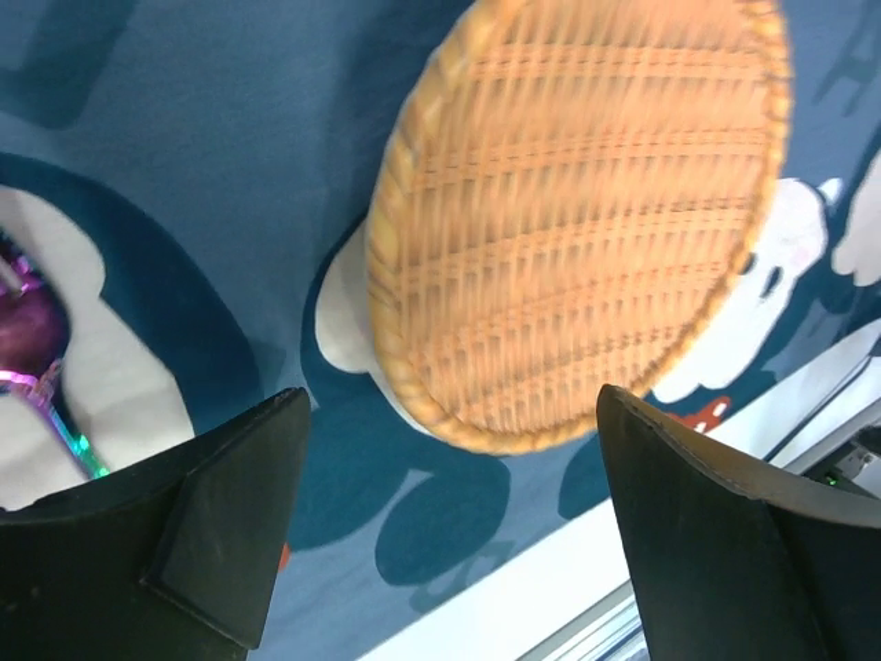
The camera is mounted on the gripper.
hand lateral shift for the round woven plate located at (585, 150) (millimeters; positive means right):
+43
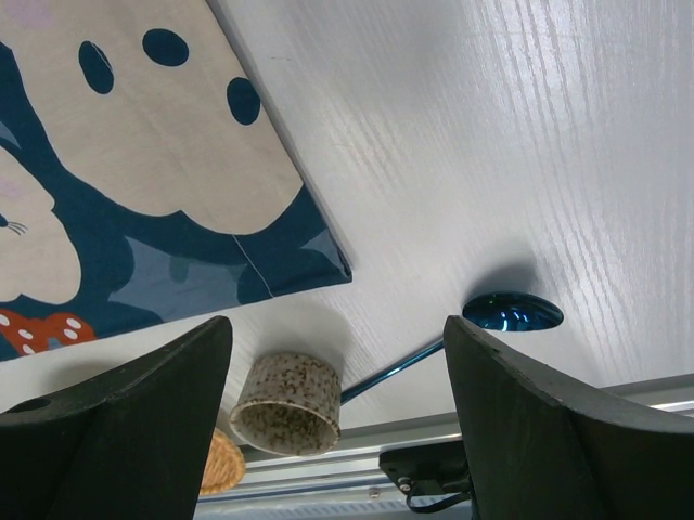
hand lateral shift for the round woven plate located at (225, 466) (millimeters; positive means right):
-103
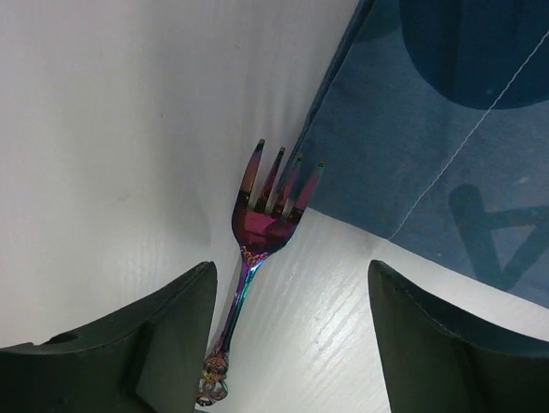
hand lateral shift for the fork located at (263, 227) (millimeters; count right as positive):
-11
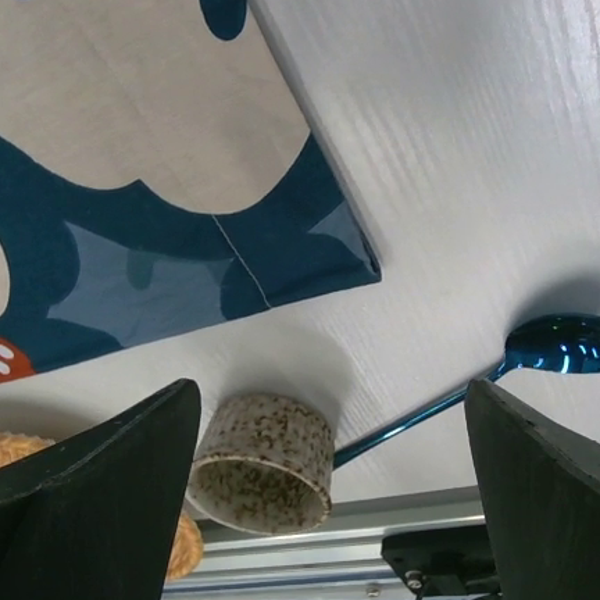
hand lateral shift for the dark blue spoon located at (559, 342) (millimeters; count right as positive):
+82
